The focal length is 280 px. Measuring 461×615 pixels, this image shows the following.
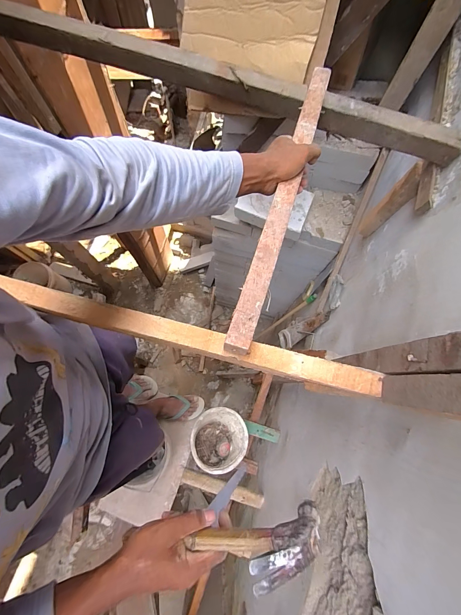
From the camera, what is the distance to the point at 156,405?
1232 millimetres

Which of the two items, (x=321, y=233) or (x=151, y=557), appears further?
(x=321, y=233)

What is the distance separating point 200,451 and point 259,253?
1078mm

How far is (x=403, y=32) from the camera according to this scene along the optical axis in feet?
3.782

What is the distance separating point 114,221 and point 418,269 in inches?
24.44

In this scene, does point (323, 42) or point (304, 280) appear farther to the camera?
point (304, 280)

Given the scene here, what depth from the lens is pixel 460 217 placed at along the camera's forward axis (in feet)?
1.749

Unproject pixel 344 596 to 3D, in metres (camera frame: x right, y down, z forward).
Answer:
(0.218, 0.551, 0.533)

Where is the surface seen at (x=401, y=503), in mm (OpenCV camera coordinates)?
(283, 325, 463)

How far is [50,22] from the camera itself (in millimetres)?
621

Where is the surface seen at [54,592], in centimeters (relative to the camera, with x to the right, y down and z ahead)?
(-20.5, 33.0, 32.4)

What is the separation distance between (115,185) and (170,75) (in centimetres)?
53.4

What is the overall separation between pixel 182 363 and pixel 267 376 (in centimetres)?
119.9

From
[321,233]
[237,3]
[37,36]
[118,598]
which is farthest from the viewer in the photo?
[321,233]

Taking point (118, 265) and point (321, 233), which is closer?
point (321, 233)

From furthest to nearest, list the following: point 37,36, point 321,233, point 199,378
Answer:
1. point 199,378
2. point 321,233
3. point 37,36

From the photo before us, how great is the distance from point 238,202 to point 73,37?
2.242 ft

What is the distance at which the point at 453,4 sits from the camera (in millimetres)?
656

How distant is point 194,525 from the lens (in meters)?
0.350

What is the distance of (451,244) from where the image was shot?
53.5 cm

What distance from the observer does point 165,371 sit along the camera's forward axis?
246.3 cm

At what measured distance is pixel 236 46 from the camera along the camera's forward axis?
31.22 inches

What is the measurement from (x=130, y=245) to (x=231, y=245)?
0.938m
